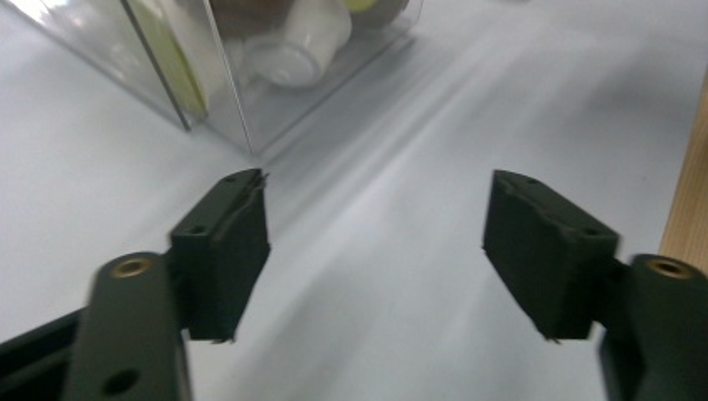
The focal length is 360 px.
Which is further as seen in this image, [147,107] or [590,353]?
[147,107]

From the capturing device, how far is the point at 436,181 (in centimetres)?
16.4

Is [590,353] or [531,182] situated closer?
[531,182]

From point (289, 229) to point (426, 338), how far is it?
67 mm

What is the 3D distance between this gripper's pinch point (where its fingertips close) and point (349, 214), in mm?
42

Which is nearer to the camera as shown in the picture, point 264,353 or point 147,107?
point 264,353

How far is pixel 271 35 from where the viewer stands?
0.470 feet

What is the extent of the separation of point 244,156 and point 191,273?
0.11 metres

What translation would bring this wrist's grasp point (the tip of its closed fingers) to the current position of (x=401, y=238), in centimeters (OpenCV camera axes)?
(0.9, 0.9, 3.6)

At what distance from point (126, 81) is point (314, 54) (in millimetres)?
109

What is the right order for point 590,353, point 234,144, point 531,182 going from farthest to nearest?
point 234,144, point 590,353, point 531,182

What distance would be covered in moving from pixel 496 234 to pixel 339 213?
7.0 cm

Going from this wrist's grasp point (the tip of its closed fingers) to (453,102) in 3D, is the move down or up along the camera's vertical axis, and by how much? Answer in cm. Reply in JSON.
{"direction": "up", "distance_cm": 5.9}

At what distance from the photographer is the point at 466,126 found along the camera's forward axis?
0.602 ft

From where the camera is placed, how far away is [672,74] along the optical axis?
8.48 inches

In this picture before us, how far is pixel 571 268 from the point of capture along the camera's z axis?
0.232ft

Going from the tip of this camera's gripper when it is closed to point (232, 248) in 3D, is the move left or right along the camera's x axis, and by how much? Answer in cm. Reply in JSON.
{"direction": "left", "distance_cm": 3.6}

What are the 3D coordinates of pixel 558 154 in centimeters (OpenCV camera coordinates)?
(10.1, -2.2, 17.6)

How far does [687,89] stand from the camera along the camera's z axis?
8.21 inches

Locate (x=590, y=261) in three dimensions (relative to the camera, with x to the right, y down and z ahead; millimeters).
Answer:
(47, 12, 70)

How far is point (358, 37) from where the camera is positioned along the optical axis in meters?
0.22

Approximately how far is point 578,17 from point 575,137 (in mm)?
119

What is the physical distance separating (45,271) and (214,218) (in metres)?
0.11

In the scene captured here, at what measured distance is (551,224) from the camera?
0.07m

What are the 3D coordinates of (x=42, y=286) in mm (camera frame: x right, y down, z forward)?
(-113, 32, 131)

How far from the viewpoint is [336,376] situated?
0.12m

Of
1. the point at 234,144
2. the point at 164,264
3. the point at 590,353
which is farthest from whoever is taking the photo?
the point at 234,144
